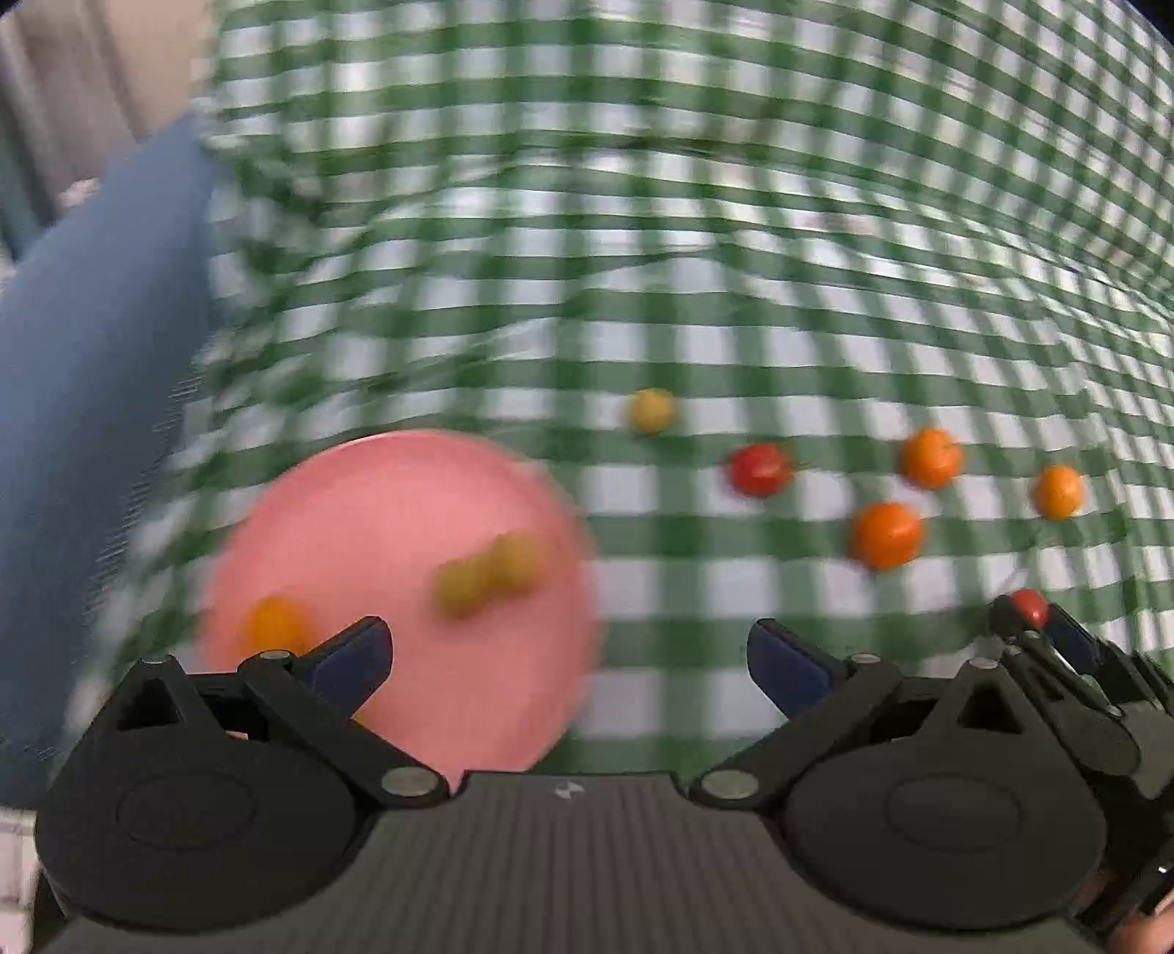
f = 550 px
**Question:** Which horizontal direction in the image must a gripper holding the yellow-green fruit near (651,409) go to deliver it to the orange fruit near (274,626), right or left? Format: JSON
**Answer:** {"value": "left"}

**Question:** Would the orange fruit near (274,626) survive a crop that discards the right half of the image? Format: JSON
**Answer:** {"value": "yes"}

